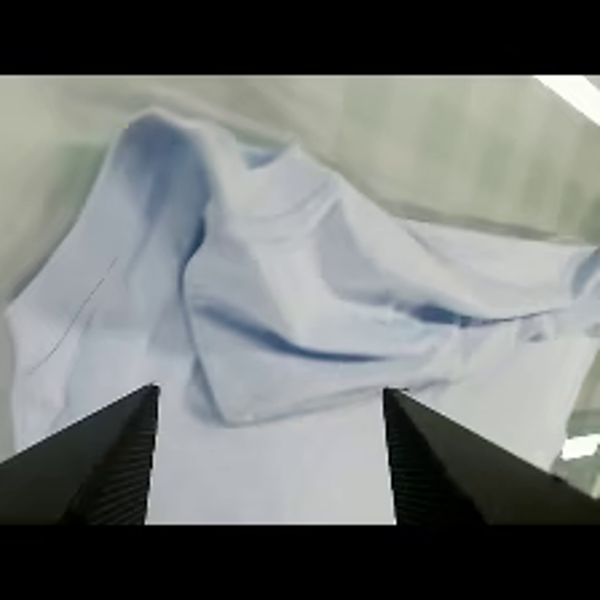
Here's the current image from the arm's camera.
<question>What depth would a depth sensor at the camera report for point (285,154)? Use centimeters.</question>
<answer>about 33 centimetres</answer>
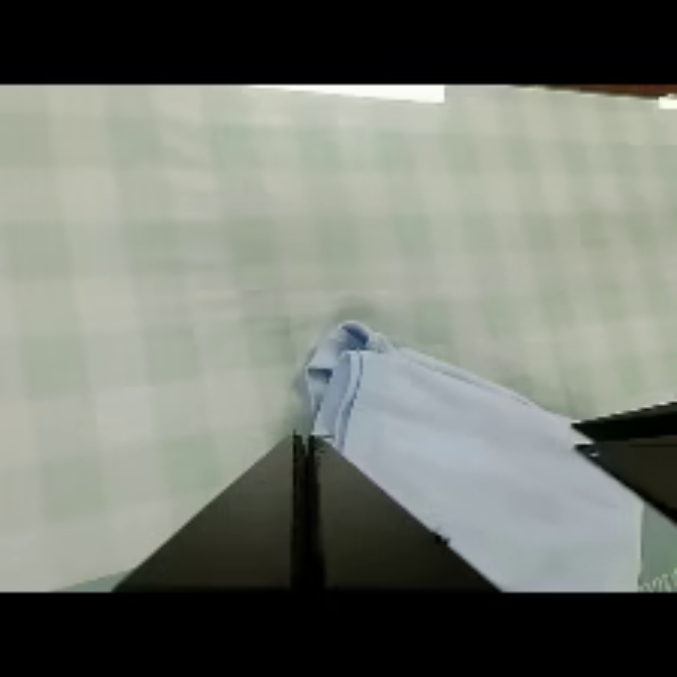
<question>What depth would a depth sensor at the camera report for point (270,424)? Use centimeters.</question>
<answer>about 52 centimetres</answer>
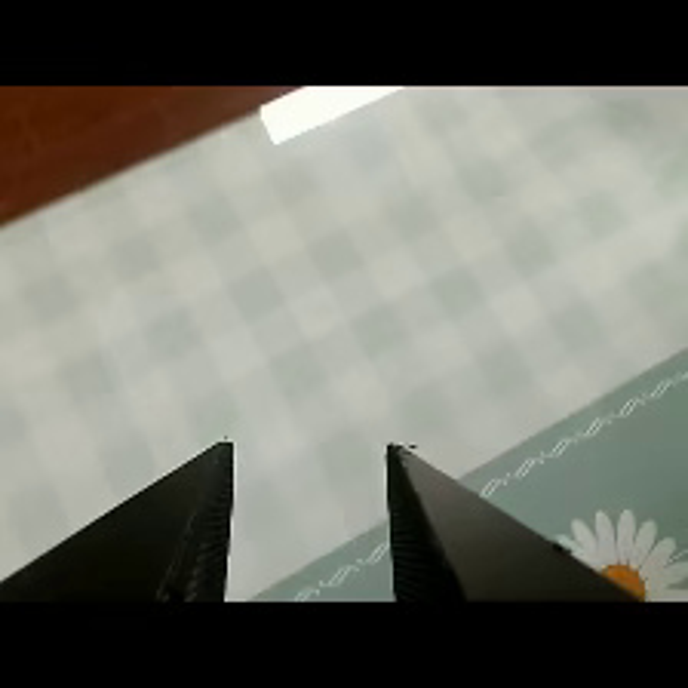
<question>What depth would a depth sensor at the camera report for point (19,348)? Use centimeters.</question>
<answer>about 60 centimetres</answer>
